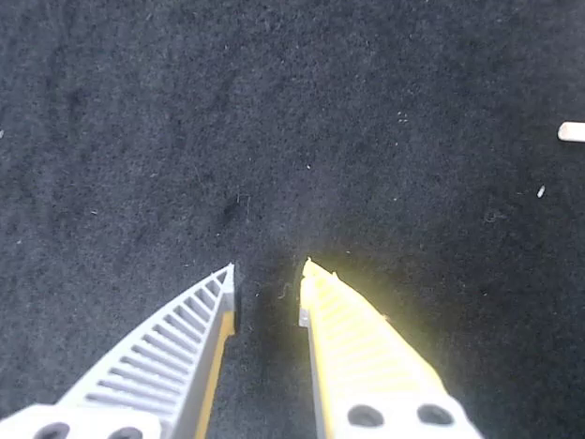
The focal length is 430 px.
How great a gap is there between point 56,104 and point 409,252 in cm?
12.6

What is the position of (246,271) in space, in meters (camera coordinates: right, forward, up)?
(-0.015, 0.139, -0.017)

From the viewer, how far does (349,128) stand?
140 millimetres

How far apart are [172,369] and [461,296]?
0.319 feet

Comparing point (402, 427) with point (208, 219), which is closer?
point (402, 427)

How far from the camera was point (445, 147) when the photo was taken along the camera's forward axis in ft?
0.460

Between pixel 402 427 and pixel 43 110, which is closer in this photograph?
pixel 402 427

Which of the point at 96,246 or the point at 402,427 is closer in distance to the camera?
the point at 402,427

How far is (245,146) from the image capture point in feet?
0.458

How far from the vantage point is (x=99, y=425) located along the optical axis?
6.4 centimetres

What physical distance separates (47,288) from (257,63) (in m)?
0.101

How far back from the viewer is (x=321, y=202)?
0.457 feet

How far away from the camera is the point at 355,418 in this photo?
0.253 feet

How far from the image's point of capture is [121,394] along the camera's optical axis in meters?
0.074

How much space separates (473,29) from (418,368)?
112 millimetres

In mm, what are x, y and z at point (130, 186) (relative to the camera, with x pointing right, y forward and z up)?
(-53, 139, 11)

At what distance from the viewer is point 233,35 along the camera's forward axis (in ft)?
0.461
